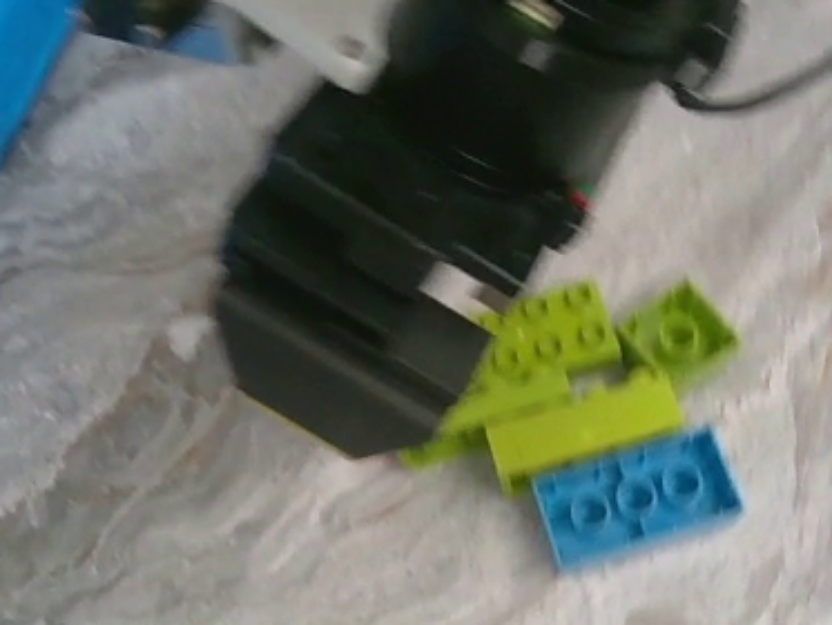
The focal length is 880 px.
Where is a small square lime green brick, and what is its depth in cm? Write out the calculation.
Position in the image: (679, 338)
Edges: (649, 304), (706, 376)
Apparent size = √((706 − 649)² + (376 − 304)²) = 92 px
Actual size ≈ 3.3 cm
Distance from the camera = focal length × actual size / apparent size = 880 × 3.3 / 92 = 31.6 cm
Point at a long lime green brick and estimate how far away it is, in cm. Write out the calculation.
Position in the image: (621, 416)
Edges: (497, 461), (674, 393)
Apparent size = √((674 − 497)² + (461 − 393)²) = 190 px
Actual size ≈ 6.3 cm
Distance from the camera = focal length × actual size / apparent size = 880 × 6.3 / 190 = 29.2 cm
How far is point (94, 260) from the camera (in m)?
0.374
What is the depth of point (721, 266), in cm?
33.9
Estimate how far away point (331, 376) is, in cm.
19.9
